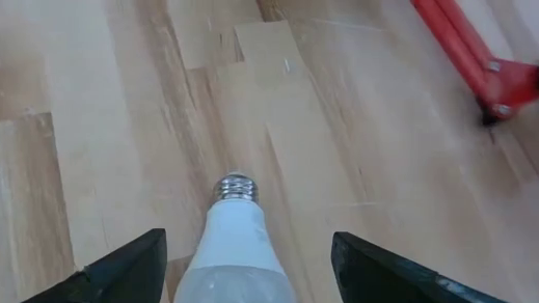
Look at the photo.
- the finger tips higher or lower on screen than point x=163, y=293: higher
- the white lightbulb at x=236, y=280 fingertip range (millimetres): 43
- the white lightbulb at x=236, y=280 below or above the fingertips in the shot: below
